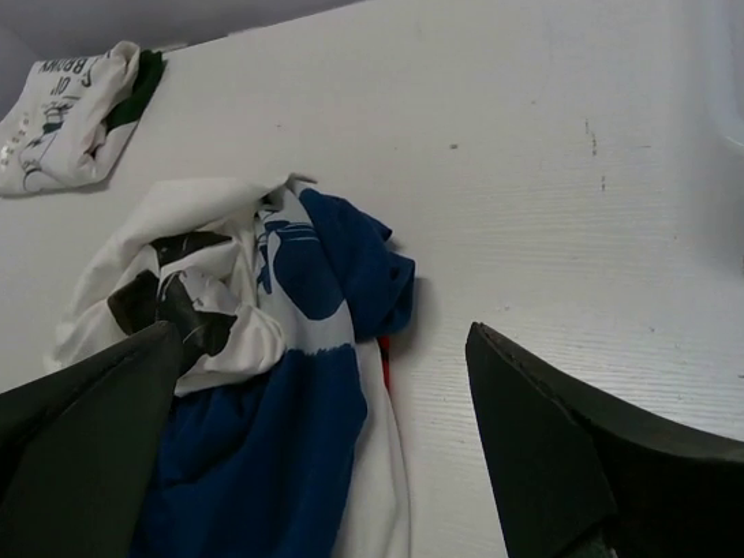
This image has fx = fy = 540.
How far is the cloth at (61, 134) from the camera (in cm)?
74.5
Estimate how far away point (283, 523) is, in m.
0.33
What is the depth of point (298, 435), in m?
0.34
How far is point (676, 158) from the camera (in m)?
0.37
